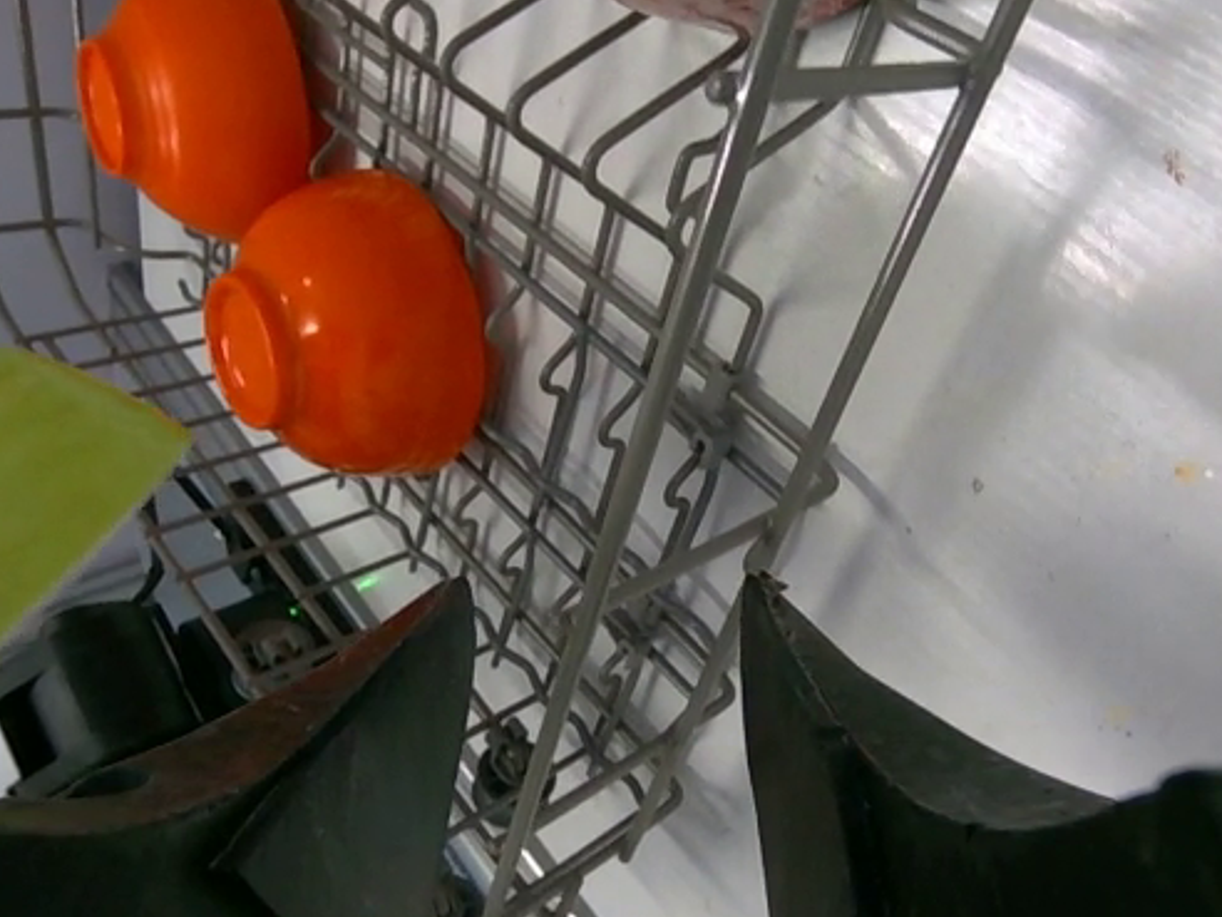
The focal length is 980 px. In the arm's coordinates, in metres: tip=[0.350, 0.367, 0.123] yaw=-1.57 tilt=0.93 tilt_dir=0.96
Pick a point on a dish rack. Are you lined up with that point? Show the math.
Dish rack: at (627, 326)
Going straight down, the gripper lands at: (972, 442)
Error right in the image: about -0.110 m
Error up in the image: about 0.006 m
Image right, in the arm's axes = (cos(yaw), sin(yaw)) = (cos(-1.57), sin(-1.57)) = (0.001, -1.000)
Image up, in the arm's axes = (-sin(yaw), cos(yaw)) = (1.000, 0.001)
Move = error right * image right + error up * image up = -0.110 * (0.001, -1.000) + 0.006 * (1.000, 0.001) = (0.006, 0.110) m
Target = tip + move = (0.350, 0.367) + (0.006, 0.110) = (0.356, 0.477) m
Distance to move = sqrt(0.006^2 + 0.110^2) = 0.110 m
Lined up (within 0.02 m)? 0.110 >= 0.02, so no
